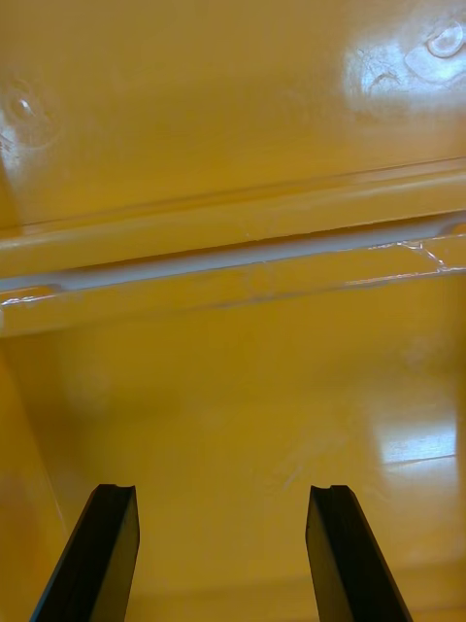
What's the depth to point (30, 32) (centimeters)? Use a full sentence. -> The camera depth at point (30, 32) is 18.0 cm.
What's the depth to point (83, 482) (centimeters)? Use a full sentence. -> The camera depth at point (83, 482) is 25.2 cm.
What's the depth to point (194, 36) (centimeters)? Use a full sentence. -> The camera depth at point (194, 36) is 18.1 cm.
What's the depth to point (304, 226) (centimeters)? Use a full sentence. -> The camera depth at point (304, 226) is 14.4 cm.
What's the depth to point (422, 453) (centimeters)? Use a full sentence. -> The camera depth at point (422, 453) is 24.7 cm.
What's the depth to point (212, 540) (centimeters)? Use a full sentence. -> The camera depth at point (212, 540) is 26.6 cm.
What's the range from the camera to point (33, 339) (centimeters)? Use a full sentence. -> The camera depth at point (33, 339) is 22.3 cm.
